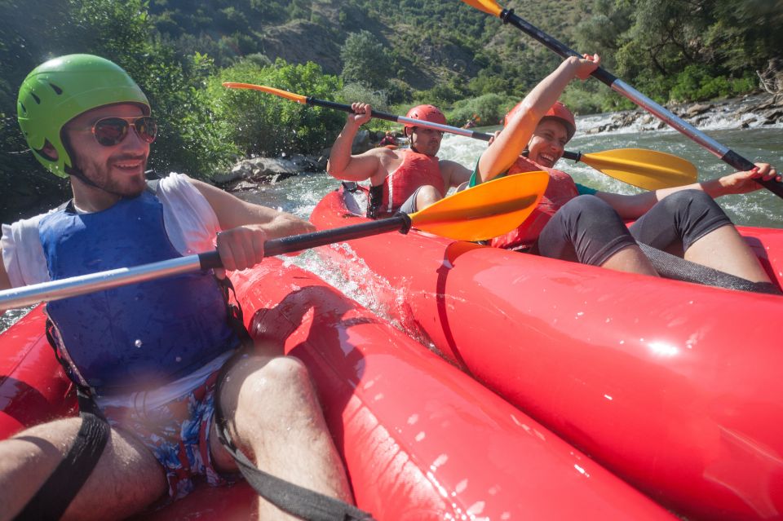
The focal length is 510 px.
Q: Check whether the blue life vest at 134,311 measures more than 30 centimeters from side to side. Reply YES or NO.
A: YES.
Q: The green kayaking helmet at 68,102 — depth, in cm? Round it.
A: 104 centimeters.
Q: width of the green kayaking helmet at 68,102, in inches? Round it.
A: 9 inches.
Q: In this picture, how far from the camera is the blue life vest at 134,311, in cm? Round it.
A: 102 centimeters.
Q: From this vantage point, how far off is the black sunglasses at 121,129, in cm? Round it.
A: 106 centimeters.
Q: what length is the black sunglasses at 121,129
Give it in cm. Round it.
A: 13 centimeters.
